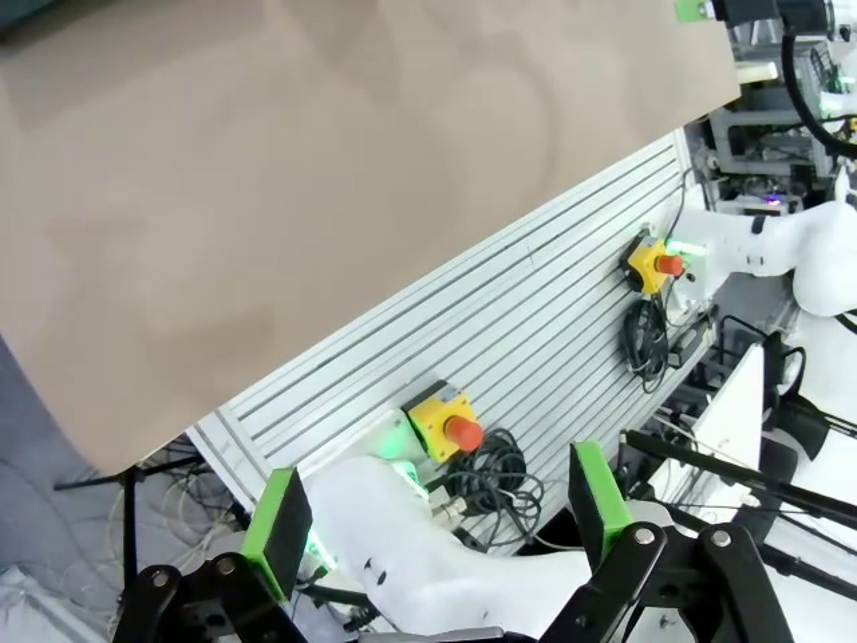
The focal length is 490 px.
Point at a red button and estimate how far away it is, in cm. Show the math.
Location: (465, 432)
Edge pixels: (445, 424), (481, 442)
Apparent span = sqrt((481 - 445)**2 + (442 - 424)**2) = 40 px
Physical span ~ 5.1 cm
Depth = focal length * physical span / apparent span = 490 * 5.1 / 40 = 62.5 cm
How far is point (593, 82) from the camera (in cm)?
54.1
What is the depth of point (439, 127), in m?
0.441
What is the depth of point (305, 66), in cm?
35.9
